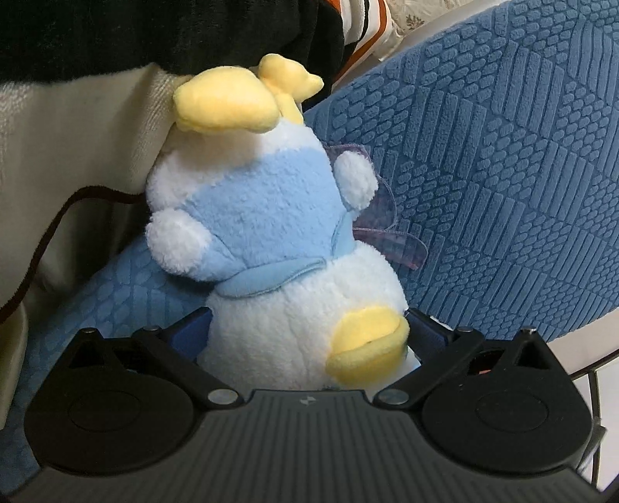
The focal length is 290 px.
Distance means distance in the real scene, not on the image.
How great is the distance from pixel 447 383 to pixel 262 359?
0.237 ft

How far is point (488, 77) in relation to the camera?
150 millimetres

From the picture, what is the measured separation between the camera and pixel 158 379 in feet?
0.205

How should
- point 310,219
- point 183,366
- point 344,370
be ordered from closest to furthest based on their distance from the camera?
1. point 183,366
2. point 344,370
3. point 310,219

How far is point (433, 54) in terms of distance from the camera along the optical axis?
15.6 cm

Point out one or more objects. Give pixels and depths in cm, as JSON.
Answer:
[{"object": "blue quilted cushion", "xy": [503, 155], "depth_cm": 17.8}]

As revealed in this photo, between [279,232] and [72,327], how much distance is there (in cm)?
11.7

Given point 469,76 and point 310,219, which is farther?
point 469,76

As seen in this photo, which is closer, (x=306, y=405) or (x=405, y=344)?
(x=306, y=405)

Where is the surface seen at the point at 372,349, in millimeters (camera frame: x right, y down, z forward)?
(22, 39, 106)

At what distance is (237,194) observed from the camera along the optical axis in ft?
0.369

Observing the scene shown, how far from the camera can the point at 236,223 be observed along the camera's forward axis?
4.52 inches

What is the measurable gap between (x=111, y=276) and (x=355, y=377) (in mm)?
135

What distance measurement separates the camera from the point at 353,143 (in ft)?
0.676

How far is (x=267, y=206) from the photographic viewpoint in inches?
4.63

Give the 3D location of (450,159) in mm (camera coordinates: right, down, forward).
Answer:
(103, -67, 197)

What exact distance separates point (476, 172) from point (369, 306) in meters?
0.151

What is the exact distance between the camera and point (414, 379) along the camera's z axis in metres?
0.069
